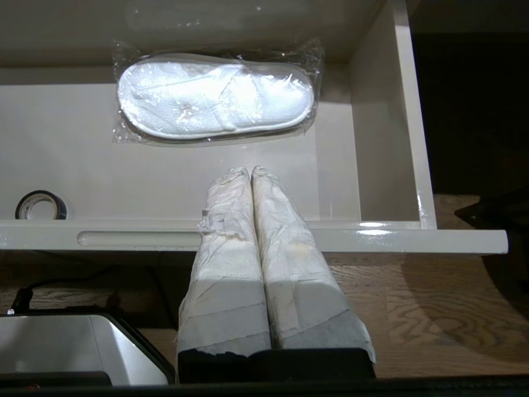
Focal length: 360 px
1. Please work out how wide the plastic wrap near [201, 97] is. Use cm. Answer in a sentence.
I'd put it at 13.5 centimeters.
2. Compute the depth of the plastic wrap near [201, 97] in camera coordinates. Use cm. Tell me briefly.
Somewhere near 49.7 centimeters.
3. So how long's the plastic wrap near [201, 97], in cm? Answer in a sentence.
That's around 28.4 centimeters.
